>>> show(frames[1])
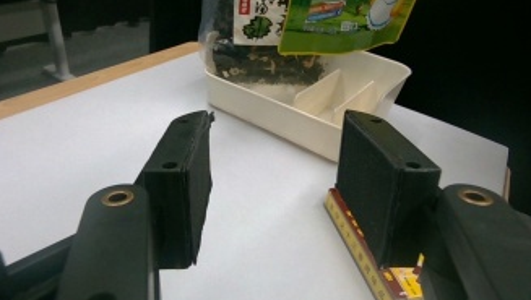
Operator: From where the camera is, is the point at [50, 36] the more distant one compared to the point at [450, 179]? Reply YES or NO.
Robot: YES
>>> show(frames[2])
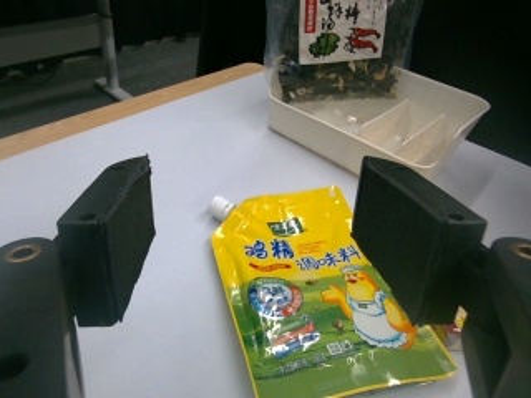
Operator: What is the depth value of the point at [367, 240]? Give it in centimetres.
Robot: 10.9
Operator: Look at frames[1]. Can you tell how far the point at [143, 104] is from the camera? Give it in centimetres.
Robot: 46.1
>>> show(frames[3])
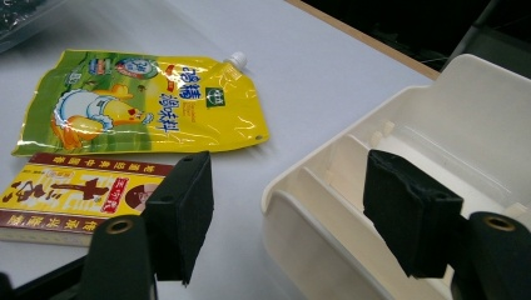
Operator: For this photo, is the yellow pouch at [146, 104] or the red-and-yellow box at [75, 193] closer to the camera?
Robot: red-and-yellow box
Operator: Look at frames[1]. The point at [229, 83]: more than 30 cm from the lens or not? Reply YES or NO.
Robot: YES
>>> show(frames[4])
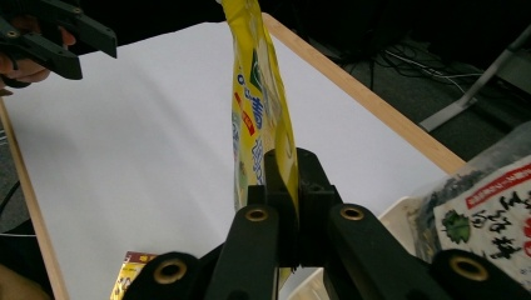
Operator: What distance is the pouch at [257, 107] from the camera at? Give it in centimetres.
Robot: 11.2
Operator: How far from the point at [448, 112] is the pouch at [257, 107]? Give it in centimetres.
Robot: 175.7
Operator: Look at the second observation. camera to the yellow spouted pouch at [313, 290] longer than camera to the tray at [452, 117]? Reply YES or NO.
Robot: NO
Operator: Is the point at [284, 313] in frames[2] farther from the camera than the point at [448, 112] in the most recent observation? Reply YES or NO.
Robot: NO
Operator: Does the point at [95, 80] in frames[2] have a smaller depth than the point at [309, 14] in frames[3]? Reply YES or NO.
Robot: NO
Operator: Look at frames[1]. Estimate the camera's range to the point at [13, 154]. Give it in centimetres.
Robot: 34.5
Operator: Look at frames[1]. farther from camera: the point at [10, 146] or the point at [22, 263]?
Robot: point at [10, 146]
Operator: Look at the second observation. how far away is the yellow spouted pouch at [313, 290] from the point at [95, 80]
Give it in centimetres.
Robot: 199.7
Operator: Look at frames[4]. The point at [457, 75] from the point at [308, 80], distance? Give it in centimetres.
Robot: 174.0
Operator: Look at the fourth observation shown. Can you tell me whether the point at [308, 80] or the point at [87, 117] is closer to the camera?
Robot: point at [87, 117]
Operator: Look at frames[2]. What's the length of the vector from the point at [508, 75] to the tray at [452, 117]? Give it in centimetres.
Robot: 29.7
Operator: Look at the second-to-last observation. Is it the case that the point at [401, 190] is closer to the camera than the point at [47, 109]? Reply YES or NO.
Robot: YES
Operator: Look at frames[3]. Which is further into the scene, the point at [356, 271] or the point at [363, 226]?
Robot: point at [363, 226]
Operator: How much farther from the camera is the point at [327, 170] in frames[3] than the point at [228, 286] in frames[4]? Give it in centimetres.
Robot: 17.6
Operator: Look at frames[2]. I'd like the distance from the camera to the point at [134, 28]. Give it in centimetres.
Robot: 226.8
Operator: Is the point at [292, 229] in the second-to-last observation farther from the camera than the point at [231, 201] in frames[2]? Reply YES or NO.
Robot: NO
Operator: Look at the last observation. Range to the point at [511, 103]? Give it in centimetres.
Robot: 169.5
